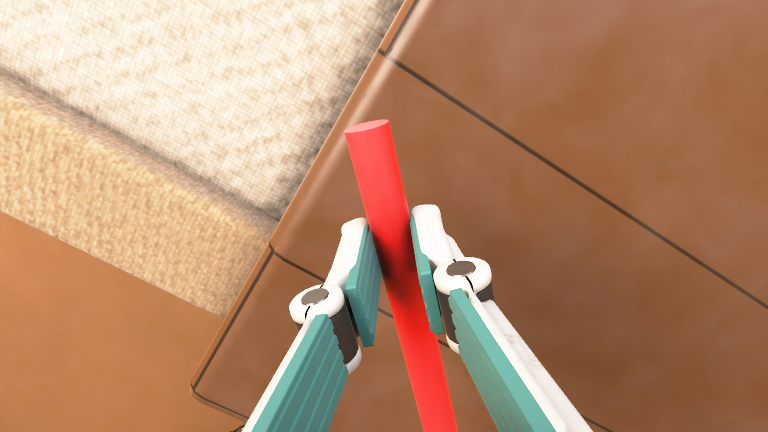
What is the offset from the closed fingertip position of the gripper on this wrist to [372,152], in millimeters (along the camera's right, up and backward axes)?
(-9, 39, 16)

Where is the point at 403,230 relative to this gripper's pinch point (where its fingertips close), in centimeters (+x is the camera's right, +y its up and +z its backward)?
(0.3, 1.0, 0.2)

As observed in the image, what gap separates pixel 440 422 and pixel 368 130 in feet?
0.487

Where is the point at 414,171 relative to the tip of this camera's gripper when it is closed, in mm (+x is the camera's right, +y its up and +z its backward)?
(13, 42, -76)

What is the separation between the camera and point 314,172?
25.5 centimetres

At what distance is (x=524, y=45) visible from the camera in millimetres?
221

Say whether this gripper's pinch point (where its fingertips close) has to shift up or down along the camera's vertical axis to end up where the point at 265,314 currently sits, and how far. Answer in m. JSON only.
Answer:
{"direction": "down", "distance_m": 0.052}

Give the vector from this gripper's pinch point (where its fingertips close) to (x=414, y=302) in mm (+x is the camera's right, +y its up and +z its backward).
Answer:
(9, -22, -10)

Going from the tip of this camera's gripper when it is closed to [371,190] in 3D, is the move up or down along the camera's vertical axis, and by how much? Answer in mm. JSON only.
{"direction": "up", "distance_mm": 26}

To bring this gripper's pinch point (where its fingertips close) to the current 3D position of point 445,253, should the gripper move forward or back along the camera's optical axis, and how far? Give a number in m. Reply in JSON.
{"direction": "back", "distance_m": 0.034}

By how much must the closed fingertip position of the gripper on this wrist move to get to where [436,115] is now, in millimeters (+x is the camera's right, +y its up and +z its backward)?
(25, 72, -64)

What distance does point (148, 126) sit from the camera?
311 mm

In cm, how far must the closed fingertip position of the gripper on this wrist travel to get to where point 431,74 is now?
11.0

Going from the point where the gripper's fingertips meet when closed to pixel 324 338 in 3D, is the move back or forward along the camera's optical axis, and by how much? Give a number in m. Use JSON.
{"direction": "back", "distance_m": 0.057}

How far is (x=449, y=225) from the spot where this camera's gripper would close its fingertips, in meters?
0.097

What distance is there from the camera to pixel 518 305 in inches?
11.10

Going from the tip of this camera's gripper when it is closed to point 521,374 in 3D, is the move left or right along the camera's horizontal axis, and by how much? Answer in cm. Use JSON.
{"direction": "right", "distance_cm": 2.3}

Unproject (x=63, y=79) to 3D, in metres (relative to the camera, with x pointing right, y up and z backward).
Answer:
(-0.229, 0.098, -0.300)
